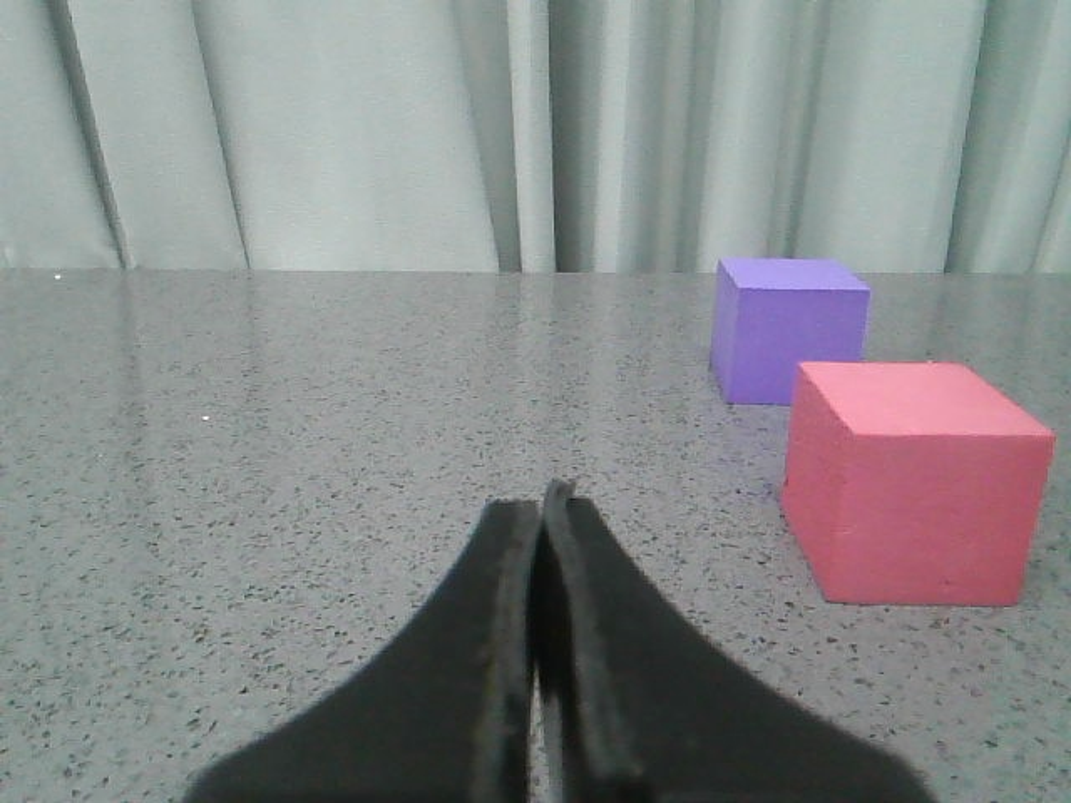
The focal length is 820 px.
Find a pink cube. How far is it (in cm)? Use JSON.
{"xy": [916, 469], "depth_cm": 24.1}
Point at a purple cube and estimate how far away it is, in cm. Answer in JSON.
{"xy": [782, 310], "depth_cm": 38.8}
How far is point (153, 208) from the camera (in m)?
0.628
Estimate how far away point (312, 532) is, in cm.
29.6
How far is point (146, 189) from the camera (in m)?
0.623
